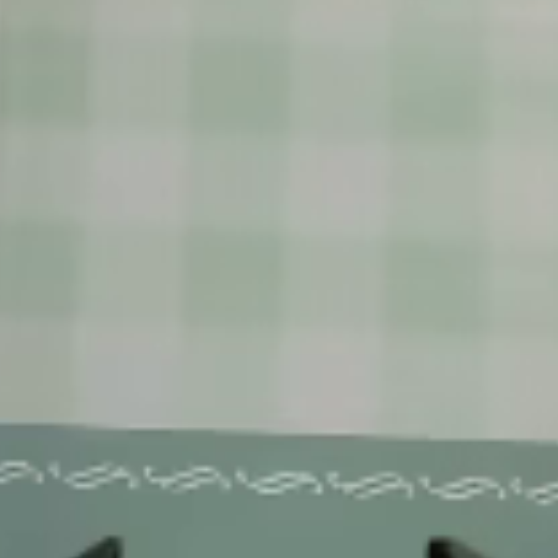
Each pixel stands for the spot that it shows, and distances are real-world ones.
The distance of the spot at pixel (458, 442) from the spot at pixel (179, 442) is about 11 cm.
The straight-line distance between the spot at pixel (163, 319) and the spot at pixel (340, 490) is 10 cm.
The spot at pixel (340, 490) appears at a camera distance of 48 cm.
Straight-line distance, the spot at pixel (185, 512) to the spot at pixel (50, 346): 8 cm.
